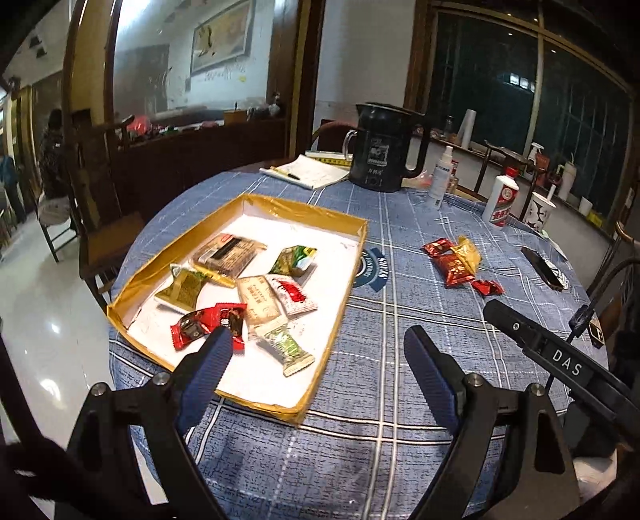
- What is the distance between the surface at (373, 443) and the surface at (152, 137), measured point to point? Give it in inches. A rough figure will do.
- roughly 58 in
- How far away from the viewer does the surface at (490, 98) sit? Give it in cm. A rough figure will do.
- roughly 104 cm
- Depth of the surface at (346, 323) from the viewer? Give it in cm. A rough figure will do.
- roughly 26 cm
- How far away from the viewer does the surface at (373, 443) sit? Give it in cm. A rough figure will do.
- roughly 16 cm
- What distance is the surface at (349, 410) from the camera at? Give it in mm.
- roughly 186 mm
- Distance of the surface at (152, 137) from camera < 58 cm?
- no
